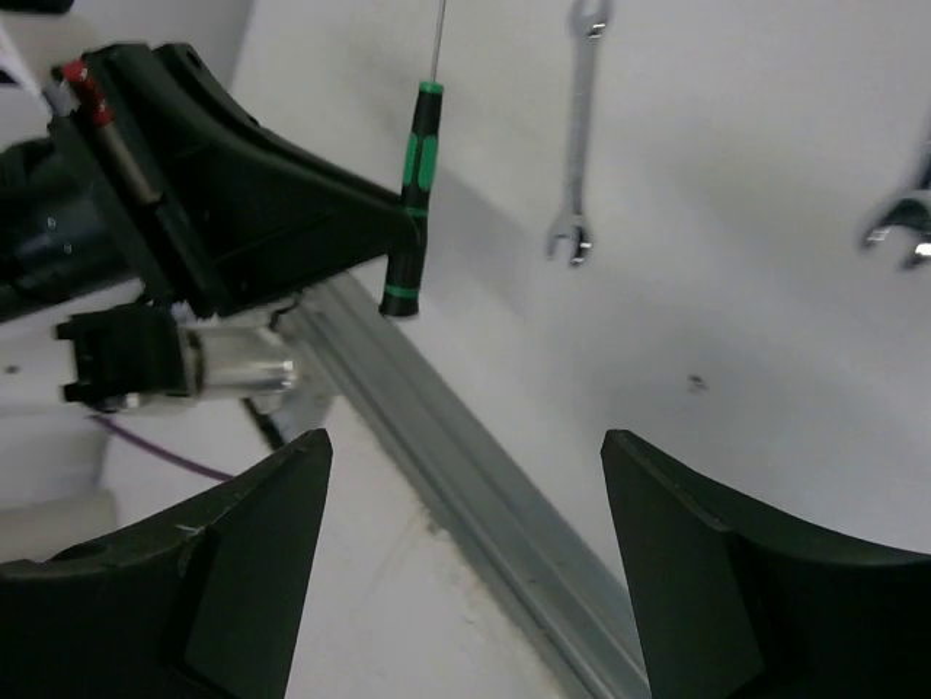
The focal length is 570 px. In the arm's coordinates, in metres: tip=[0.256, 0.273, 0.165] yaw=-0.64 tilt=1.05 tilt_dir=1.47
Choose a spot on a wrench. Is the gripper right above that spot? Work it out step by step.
Wrench: at (579, 146)
Going straight down, the gripper lands at: (708, 397)
Gap right in the image ~ -0.070 m
Gap up in the image ~ 0.141 m
Image right, in the arm's axes = (cos(yaw), sin(yaw)) = (cos(-0.64), sin(-0.64)) = (0.802, -0.597)
Image up, in the arm's axes = (-sin(yaw), cos(yaw)) = (0.597, 0.802)
Move = gap right * image right + gap up * image up = -0.070 * (0.802, -0.597) + 0.141 * (0.597, 0.802) = (0.028, 0.155) m
Goal = tip + move = (0.256, 0.273) + (0.028, 0.155) = (0.284, 0.428) m
Length of the move = sqrt(0.028**2 + 0.155**2) = 0.158 m
Lined up (within 0.02 m)? 0.158 >= 0.02, so no
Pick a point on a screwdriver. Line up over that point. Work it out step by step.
Screwdriver: at (413, 197)
Going straight down, the gripper lands at: (708, 397)
Gap right in the image ~ -0.069 m
Gap up in the image ~ 0.086 m
Image right, in the arm's axes = (cos(yaw), sin(yaw)) = (cos(-0.64), sin(-0.64)) = (0.802, -0.597)
Image up, in the arm's axes = (-sin(yaw), cos(yaw)) = (0.597, 0.802)
Move = gap right * image right + gap up * image up = -0.069 * (0.802, -0.597) + 0.086 * (0.597, 0.802) = (-0.004, 0.110) m
Goal = tip + move = (0.256, 0.273) + (-0.004, 0.110) = (0.252, 0.383) m
Length of the move = sqrt((-0.004)**2 + 0.110**2) = 0.110 m
Lined up to begin with (within 0.02 m)? 0.110 >= 0.02, so no
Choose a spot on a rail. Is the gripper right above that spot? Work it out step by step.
Rail: at (480, 481)
Going straight down, the gripper lands at: (708, 397)
Gap right in the image ~ -0.153 m
Gap up in the image ~ -0.064 m
Image right, in the arm's axes = (cos(yaw), sin(yaw)) = (cos(-0.64), sin(-0.64)) = (0.802, -0.597)
Image up, in the arm's axes = (-sin(yaw), cos(yaw)) = (0.597, 0.802)
Move = gap right * image right + gap up * image up = -0.153 * (0.802, -0.597) + (-0.064) * (0.597, 0.802) = (-0.161, 0.040) m
Goal = tip + move = (0.256, 0.273) + (-0.161, 0.040) = (0.095, 0.313) m
Length of the move = sqrt((-0.161)**2 + 0.040**2) = 0.166 m
Lined up (within 0.02 m)? 0.166 >= 0.02, so no
